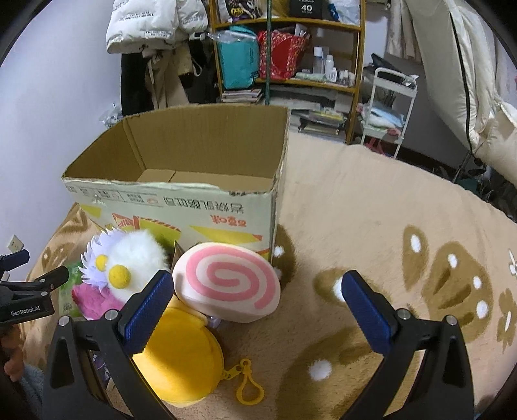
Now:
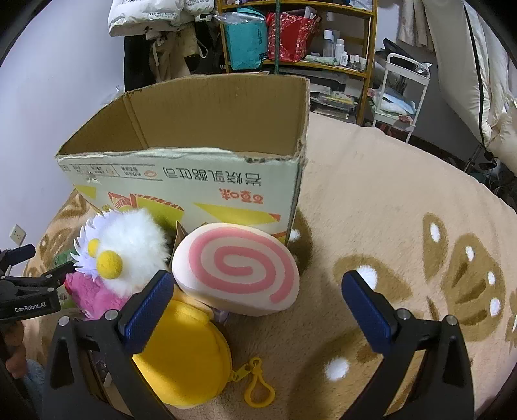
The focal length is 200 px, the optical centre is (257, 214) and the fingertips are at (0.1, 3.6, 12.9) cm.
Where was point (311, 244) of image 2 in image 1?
[294, 259]
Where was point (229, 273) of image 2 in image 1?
[220, 284]
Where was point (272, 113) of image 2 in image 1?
[258, 140]
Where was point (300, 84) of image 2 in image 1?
[283, 114]
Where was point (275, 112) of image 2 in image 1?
[261, 139]
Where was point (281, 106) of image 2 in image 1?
[265, 134]
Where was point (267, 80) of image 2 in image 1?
[253, 111]
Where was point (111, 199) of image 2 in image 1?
[115, 219]
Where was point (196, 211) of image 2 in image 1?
[191, 232]
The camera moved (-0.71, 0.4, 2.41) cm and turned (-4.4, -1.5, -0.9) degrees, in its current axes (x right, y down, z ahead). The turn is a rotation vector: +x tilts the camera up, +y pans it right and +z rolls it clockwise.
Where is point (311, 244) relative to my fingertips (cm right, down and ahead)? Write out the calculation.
In image 1: (294, 259)
Lens distortion: small
With the camera's turn undone = (294, 259) rotated by (4.4, 1.5, 0.9) degrees = (298, 244)
Parallax in x = 298 - 311 = -13 px
Pixels from centre = 298 - 257 = 41 px
Depth = (focal length * move right - pixels from centre * move ahead) / parallax = (200 * (-0.71) - 41 * 2.41) / (-13) = (-142 - 98.81) / (-13) = -240.81 / (-13) = 18.5 cm
Right of the camera: about 5.1 cm
Down from the camera: about 2.9 cm
Offset = (right, down, depth) - fingertips = (5.1, 2.9, 18.5) - (0.1, 3.6, 12.9) = (5.0, -0.7, 5.6) cm
Is that point where the fingertips would close? no
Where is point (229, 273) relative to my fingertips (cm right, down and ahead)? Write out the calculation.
In image 1: (220, 284)
Lens distortion: small
With the camera's turn undone = (220, 284) rotated by (4.4, 1.5, 0.9) degrees = (225, 266)
Parallax in y = 266 - 273 = -7 px, too small to triangulate
Depth by eye: about 11.3 cm
Right of the camera = (x - centre x) * depth / focal length = (229 - 257) * 11.3 / 200 = -1.6 cm
Down from the camera = (y - centre y) * depth / focal length = (273 - 214) * 11.3 / 200 = 3.3 cm
Offset = (right, down, depth) - fingertips = (-1.6, 3.3, 11.3) - (0.1, 3.6, 12.9) = (-1.7, -0.3, -1.6) cm
Is that point where the fingertips would close? yes
